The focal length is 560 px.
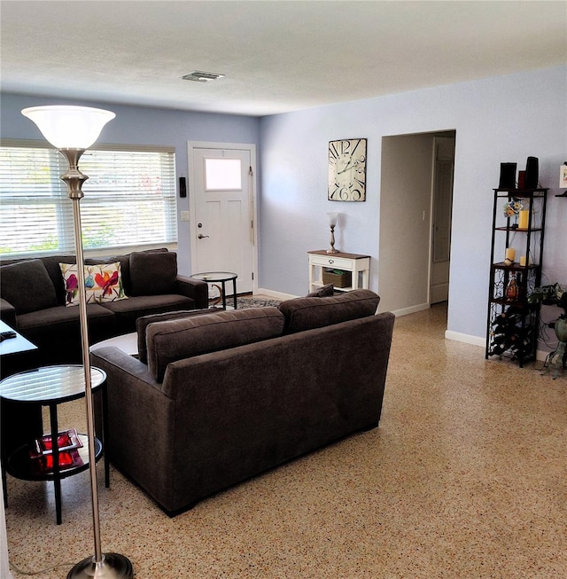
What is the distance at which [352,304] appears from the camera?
3.21 metres

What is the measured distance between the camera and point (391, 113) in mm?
5664

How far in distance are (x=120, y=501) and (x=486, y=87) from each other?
169 inches

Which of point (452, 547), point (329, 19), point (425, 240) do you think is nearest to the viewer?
point (452, 547)

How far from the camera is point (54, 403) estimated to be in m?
2.38

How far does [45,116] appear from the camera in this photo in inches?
75.4

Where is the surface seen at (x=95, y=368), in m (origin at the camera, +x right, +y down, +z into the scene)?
(-0.94, 0.39, 2.80)

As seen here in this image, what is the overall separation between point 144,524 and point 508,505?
1691 millimetres

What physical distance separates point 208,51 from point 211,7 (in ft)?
2.99

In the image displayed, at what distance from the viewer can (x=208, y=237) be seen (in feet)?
23.2

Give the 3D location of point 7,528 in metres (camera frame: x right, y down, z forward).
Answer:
(-1.22, 1.06, 2.49)

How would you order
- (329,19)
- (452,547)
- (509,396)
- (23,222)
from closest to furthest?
(452,547), (329,19), (509,396), (23,222)

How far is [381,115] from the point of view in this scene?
5770 millimetres

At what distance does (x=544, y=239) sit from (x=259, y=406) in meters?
3.07

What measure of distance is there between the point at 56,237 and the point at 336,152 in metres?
3.15

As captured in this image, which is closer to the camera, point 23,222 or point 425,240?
point 23,222

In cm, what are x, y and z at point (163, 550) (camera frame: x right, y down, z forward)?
(-50, 109, 235)

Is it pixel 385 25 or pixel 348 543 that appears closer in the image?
pixel 348 543

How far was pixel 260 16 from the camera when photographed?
297cm

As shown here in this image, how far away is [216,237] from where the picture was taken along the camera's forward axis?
7148mm

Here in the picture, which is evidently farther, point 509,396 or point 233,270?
point 233,270

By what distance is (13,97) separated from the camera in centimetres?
545

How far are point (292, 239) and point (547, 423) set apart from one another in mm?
4172
